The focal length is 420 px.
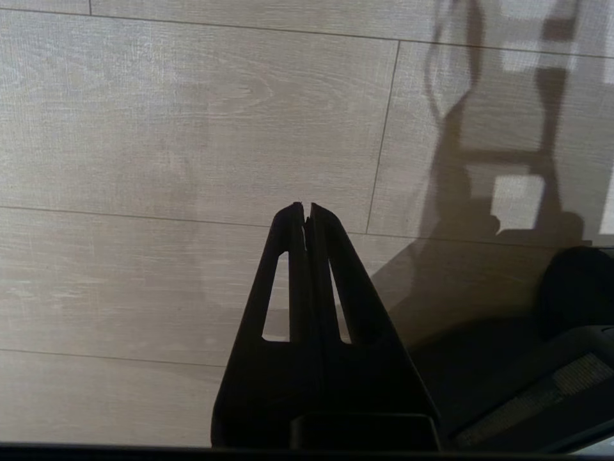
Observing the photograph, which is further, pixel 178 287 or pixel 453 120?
pixel 178 287

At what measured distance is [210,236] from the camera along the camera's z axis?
1.505 feet

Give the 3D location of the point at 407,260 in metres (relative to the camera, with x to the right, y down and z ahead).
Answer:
(0.113, 0.034, 0.486)

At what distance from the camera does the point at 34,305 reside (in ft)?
1.569

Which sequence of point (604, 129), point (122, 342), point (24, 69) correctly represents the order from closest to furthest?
point (24, 69) < point (604, 129) < point (122, 342)

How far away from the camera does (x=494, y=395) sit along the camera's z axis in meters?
0.328

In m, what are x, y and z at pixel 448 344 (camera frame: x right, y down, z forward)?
(0.169, 0.137, 0.519)

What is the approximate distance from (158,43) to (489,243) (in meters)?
0.405

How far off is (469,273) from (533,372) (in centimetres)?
18.6

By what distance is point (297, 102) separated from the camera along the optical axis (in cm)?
41.2

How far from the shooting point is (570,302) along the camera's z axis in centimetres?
44.8

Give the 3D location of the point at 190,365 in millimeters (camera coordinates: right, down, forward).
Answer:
(-149, 173, 522)

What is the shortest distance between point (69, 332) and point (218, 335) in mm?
188

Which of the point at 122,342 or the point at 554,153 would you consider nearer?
the point at 554,153

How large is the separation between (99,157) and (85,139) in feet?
0.074

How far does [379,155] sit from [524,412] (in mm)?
257

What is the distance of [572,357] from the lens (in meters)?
0.310

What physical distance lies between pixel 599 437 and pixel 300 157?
0.318 meters

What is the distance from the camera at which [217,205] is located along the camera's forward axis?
446mm

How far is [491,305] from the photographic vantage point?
20.28 inches

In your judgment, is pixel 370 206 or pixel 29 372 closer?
pixel 370 206

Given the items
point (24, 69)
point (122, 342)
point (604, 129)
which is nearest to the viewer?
point (24, 69)

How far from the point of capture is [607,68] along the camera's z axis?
0.420 m
